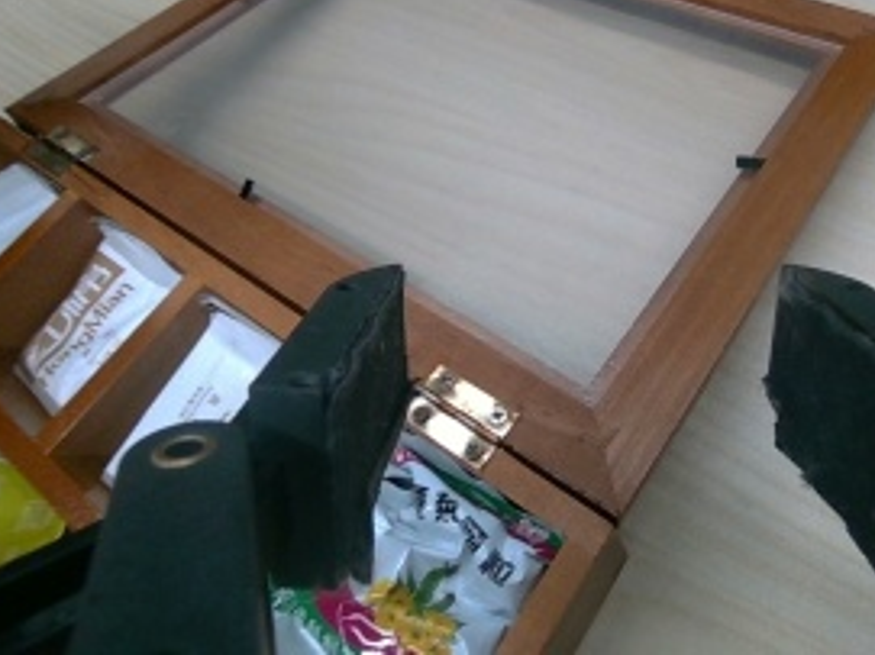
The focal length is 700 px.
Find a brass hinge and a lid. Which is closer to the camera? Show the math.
Brass hinge: pixel (460, 417), depth ≈ 15.8 cm
Lid: pixel (466, 95), depth ≈ 27.6 cm
Comparison: 15.8 < 27.6
Answer: brass hinge
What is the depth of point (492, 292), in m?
0.231
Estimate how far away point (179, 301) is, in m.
0.188
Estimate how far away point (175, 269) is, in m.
0.197
